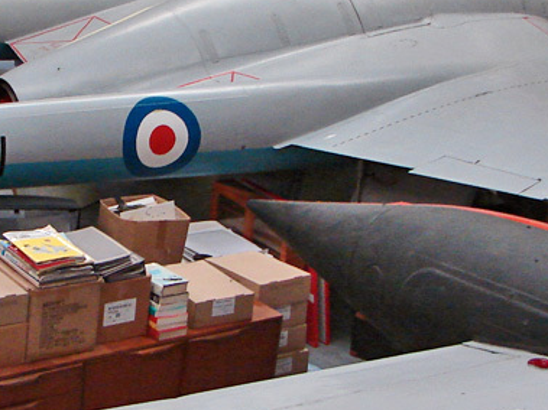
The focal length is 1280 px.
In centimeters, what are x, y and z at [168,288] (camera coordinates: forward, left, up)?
(538, 44, -35)

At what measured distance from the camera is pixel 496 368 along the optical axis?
4350 millimetres

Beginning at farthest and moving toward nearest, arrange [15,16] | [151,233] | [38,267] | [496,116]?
[15,16], [496,116], [151,233], [38,267]

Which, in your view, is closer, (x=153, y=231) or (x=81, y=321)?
(x=81, y=321)

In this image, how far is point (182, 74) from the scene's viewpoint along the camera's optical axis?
24.3ft

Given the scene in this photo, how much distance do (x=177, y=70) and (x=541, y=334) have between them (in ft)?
11.2

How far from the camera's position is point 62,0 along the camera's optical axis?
8.97m

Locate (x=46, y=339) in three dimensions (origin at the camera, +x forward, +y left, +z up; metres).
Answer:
(5.09, 0.91, -0.54)

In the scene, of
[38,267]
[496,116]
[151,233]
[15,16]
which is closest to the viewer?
[38,267]

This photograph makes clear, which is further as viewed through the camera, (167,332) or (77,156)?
(77,156)

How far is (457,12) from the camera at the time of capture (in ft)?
27.3

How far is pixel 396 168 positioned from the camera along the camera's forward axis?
742cm

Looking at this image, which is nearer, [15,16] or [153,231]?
[153,231]

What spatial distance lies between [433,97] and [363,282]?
268 cm

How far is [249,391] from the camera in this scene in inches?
152

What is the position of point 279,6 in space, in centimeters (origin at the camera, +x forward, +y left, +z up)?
(780, -4, 122)

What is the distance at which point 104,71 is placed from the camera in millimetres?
7214

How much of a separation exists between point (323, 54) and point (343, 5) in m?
0.48

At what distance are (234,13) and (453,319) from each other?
3.36 m

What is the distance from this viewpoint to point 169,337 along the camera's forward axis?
5.42 meters

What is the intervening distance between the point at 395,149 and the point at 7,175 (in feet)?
7.04

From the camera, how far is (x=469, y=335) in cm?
482

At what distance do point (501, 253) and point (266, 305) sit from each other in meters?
1.38
